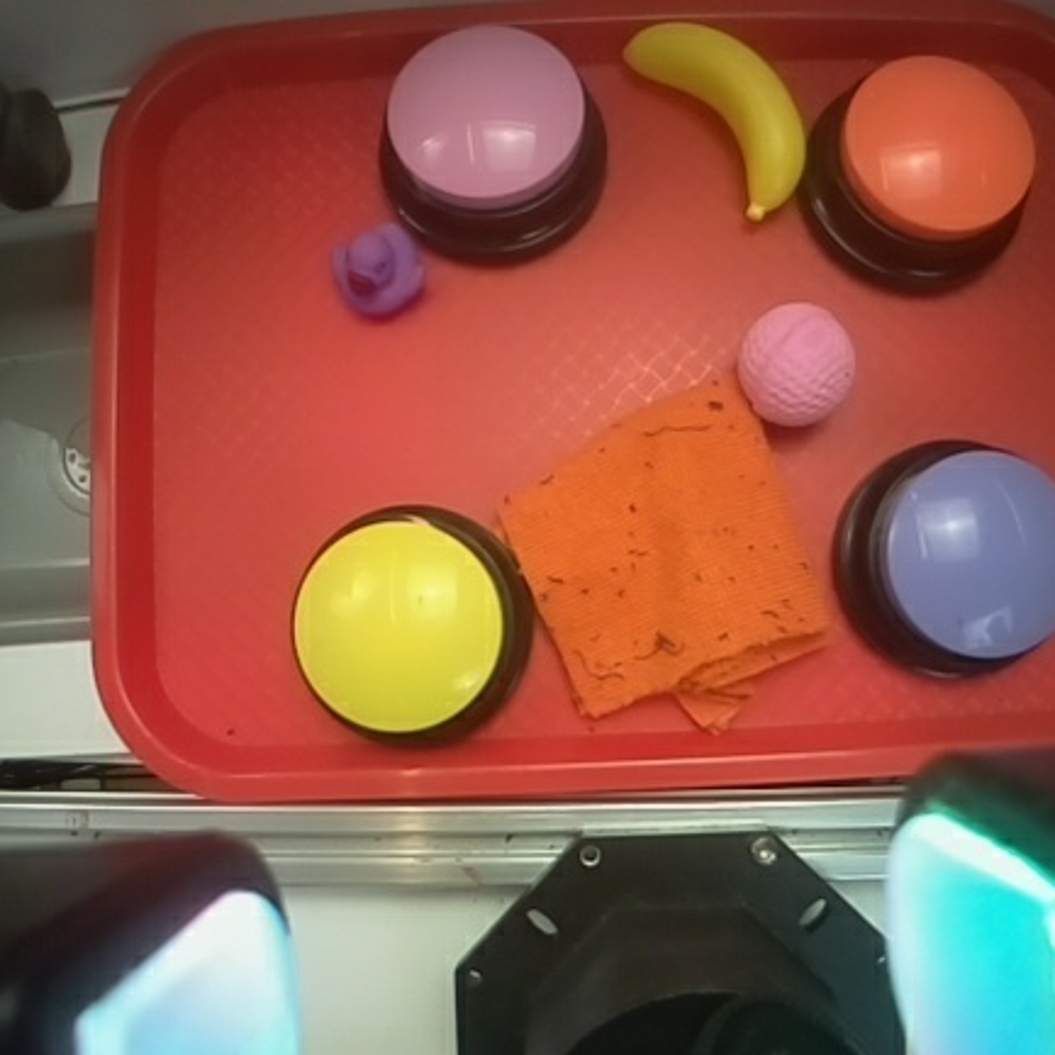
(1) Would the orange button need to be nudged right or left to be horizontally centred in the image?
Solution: left
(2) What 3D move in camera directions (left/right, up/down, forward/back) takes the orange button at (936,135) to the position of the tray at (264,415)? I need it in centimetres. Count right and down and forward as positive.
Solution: -25.8, +9.4, +4.2
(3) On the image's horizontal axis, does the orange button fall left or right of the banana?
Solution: right
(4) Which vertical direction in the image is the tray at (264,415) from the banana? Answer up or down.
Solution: down
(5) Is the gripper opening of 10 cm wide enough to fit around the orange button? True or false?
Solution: true
